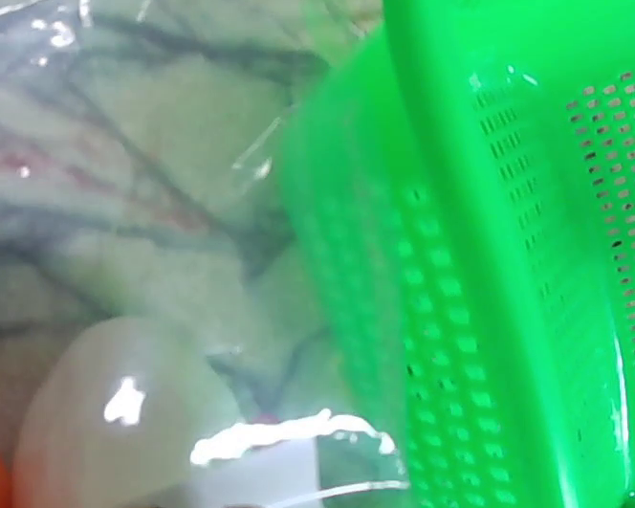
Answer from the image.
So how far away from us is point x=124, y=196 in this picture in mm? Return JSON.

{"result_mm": 169}

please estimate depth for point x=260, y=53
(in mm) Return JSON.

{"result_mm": 209}

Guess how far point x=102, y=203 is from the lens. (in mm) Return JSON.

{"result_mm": 165}

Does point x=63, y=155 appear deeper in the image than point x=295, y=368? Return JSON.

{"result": false}

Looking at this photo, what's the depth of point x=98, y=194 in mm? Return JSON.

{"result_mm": 164}

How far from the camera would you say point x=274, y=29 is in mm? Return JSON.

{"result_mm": 216}

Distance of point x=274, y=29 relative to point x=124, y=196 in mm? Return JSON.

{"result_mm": 87}

